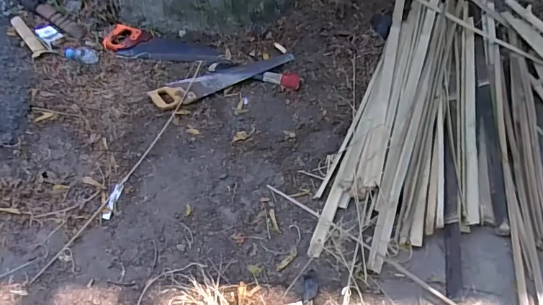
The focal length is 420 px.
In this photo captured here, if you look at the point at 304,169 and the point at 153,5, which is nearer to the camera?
the point at 304,169

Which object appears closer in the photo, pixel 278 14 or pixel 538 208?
pixel 538 208

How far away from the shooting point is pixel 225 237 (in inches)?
42.71

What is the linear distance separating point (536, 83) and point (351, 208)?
872mm

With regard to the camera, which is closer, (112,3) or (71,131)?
(71,131)

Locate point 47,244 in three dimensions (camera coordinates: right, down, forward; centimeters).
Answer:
(-59.0, 24.2, 105.1)

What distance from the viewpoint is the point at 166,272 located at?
3.288 ft

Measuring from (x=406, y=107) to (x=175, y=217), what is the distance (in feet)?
2.565

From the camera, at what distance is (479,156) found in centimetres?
123.7

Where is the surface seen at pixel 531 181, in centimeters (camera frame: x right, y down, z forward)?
(72.3, 8.2, 120.6)

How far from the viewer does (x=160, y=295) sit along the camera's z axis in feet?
3.155

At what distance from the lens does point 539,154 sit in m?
1.277

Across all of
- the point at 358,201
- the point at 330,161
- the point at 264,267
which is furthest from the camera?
the point at 330,161

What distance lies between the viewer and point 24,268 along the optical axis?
1003 millimetres

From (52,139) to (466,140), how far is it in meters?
1.269

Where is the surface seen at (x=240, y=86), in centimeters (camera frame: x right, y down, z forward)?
(-11.1, -23.2, 146.9)

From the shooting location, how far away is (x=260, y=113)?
139.9 cm

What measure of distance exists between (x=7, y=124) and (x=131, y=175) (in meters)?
0.455

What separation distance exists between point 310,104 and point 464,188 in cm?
53.9

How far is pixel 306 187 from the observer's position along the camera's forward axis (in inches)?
47.43

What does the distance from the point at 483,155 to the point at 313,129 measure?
500 millimetres

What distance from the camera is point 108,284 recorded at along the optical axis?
38.65 inches

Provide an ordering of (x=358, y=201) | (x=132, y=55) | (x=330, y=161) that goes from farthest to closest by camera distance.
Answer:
(x=132, y=55)
(x=330, y=161)
(x=358, y=201)
